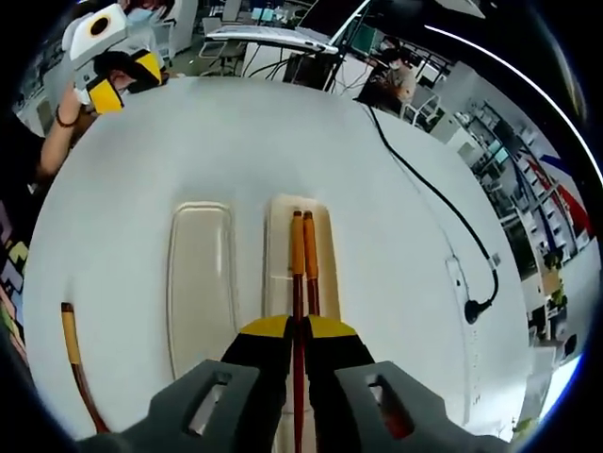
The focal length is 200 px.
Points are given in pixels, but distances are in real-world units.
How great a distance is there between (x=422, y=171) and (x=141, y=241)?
45.7cm

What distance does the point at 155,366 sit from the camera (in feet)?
0.280

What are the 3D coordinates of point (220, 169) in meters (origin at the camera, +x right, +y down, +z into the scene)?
(-0.081, -0.059, 0.189)

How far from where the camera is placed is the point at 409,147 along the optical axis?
0.383 meters

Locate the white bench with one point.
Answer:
(283, 142)

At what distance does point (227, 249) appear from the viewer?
149 mm

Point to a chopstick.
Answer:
(297, 283)

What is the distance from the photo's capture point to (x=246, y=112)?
25.9 centimetres

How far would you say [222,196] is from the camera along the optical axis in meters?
0.173

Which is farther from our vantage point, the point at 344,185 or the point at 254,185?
the point at 344,185

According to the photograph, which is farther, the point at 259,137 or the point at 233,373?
the point at 259,137

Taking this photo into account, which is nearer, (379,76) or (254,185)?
(254,185)

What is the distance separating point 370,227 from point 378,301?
81 millimetres

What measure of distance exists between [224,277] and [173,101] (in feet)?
1.010

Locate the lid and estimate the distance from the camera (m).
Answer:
(200, 274), 0.133 m

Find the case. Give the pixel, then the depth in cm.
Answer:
[325, 255], 15.2 cm

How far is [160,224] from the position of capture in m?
0.141

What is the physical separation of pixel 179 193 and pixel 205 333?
124mm

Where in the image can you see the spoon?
(75, 363)

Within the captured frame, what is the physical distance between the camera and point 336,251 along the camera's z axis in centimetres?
18.0

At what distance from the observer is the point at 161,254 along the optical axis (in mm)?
130

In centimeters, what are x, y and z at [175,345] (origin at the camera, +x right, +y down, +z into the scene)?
(-8.5, 8.3, 9.9)
